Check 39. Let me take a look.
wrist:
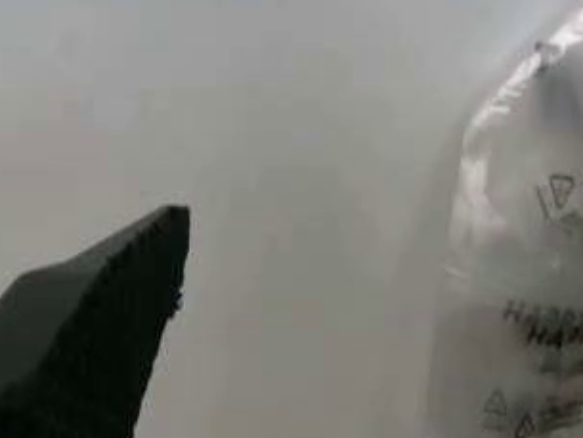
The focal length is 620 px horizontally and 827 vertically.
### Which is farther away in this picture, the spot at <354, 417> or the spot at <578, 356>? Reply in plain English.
It would be the spot at <354, 417>.

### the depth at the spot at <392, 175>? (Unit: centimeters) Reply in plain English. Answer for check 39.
48.2 centimeters.

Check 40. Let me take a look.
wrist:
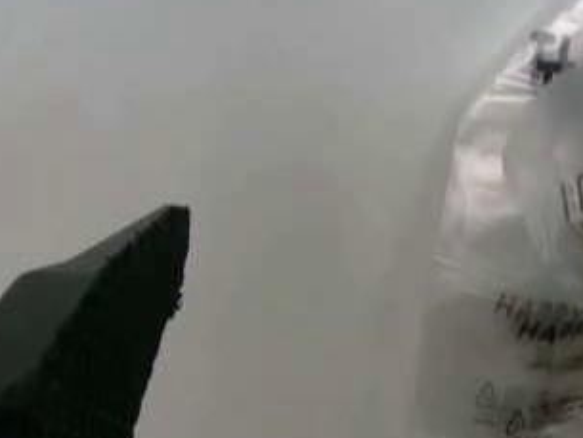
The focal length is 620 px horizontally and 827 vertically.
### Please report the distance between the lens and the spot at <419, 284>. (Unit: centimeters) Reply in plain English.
Somewhere near 49.0 centimeters.

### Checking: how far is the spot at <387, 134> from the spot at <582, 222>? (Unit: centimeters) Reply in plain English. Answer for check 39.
Somewhere around 15.3 centimeters.

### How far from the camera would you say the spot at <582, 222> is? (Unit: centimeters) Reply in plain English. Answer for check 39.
It's about 42.7 centimeters away.

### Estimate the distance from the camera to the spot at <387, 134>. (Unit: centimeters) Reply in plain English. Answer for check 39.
47.5 centimeters.

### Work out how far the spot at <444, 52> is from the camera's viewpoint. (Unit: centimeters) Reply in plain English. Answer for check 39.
Estimated at 45.4 centimeters.

